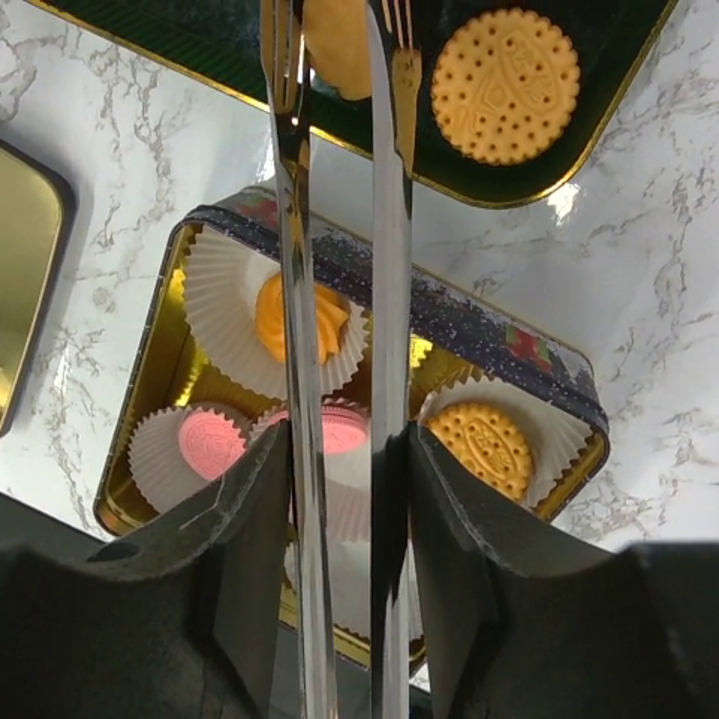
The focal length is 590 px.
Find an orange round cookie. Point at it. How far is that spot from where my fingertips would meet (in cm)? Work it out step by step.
Where the fingertips would meet: pixel (347, 442), depth ~ 14.9 cm
Orange round cookie: pixel (505, 78), depth ~ 19.0 cm
Ahead = object depth - fingertip depth = 19.0 - 14.9 = 4.1 cm
Right of the fingertips ~ 5.1 cm
Down from the fingertips ~ -11.3 cm
Distance = sqrt(ahead**2 + right**2 + down**2) = sqrt(4.1**2 + 5.1**2 + (-11.3)**2) = 13.1 cm
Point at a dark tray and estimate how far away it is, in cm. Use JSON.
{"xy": [205, 38], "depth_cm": 21.7}
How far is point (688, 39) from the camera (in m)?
0.187
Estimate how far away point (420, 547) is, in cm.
11.5
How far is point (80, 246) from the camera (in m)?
0.276
